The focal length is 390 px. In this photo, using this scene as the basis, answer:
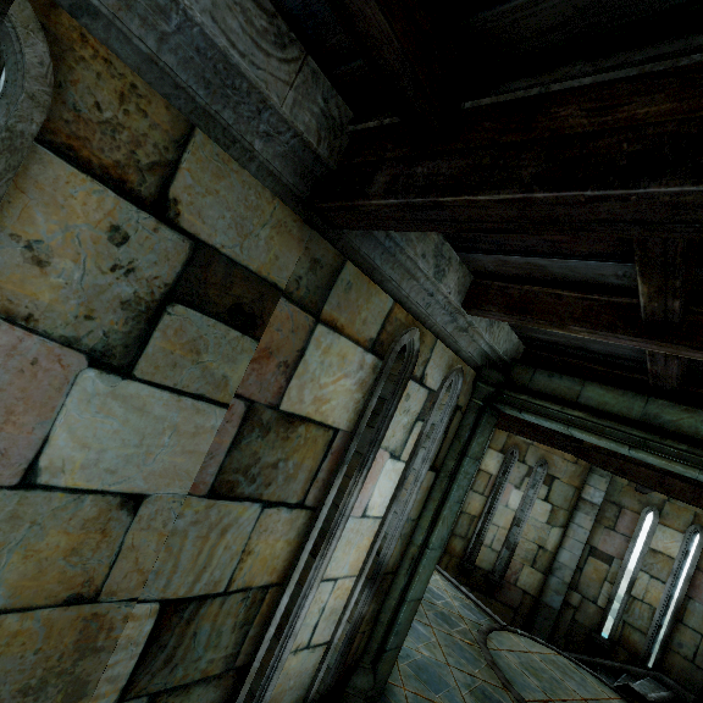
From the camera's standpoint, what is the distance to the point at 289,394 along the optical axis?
99.7 inches

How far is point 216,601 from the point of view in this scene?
250 cm

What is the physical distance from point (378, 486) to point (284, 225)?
242 cm

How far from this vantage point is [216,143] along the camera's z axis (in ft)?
6.11

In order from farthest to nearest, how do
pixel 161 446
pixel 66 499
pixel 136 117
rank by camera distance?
pixel 161 446
pixel 66 499
pixel 136 117

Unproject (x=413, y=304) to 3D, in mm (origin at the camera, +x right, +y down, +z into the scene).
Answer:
(497, -378, 3195)

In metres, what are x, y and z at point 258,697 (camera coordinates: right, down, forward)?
(-0.75, 2.78, 3.02)

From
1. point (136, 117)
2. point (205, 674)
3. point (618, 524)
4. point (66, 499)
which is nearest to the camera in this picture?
point (136, 117)

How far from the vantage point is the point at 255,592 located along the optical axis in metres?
2.73

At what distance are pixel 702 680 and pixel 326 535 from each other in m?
10.9

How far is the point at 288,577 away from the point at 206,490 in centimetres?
119

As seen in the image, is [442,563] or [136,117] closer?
[136,117]

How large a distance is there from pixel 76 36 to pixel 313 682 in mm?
4728

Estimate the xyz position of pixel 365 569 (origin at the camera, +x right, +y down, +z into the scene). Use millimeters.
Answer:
(130, 2058, 3620)

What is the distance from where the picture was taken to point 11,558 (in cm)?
164

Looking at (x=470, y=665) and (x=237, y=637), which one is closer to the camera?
(x=237, y=637)

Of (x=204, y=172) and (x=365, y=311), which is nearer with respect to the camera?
(x=204, y=172)

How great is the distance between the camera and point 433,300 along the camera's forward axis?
3285 millimetres

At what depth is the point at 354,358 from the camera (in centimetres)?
289

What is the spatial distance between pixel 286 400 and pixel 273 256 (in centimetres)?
91

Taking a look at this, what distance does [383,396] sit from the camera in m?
3.33

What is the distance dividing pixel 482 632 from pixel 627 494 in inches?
238

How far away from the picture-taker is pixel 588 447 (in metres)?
6.35
